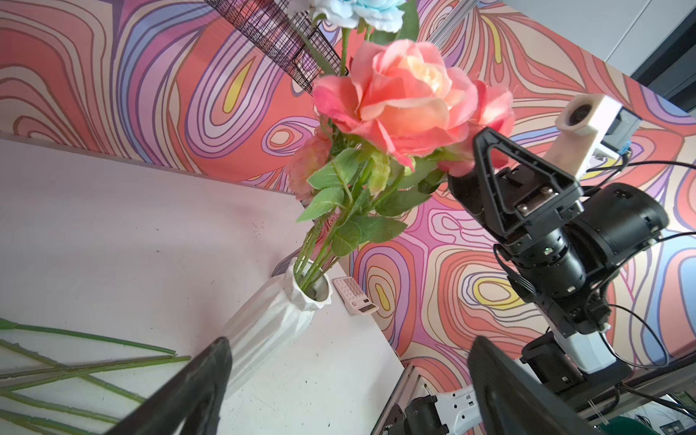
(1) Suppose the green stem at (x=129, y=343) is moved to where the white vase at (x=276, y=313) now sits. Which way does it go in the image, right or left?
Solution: right
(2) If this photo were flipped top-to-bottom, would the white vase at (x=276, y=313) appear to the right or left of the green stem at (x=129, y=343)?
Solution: right
